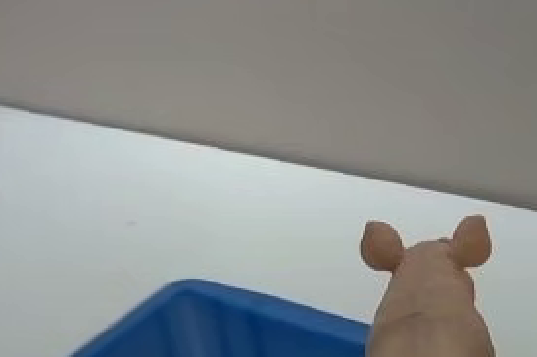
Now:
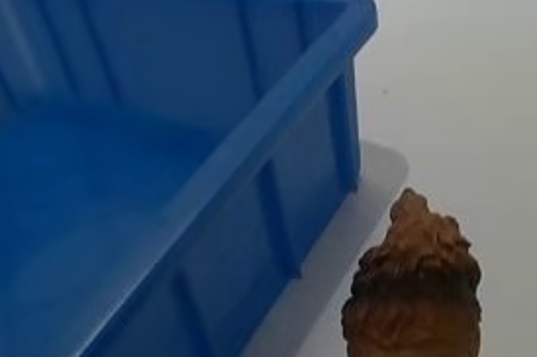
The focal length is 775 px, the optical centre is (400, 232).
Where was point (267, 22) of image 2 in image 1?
out of view
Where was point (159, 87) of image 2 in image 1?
out of view
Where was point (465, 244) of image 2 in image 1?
out of view
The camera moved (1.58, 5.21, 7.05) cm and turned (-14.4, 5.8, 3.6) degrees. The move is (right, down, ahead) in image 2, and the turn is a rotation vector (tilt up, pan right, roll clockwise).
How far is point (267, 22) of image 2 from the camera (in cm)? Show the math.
In image 1: out of view, so can't triangulate
Depth by eye ~ 27.2 cm
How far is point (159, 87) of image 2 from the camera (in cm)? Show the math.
In image 1: out of view, so can't triangulate
Depth by eye ~ 31.1 cm
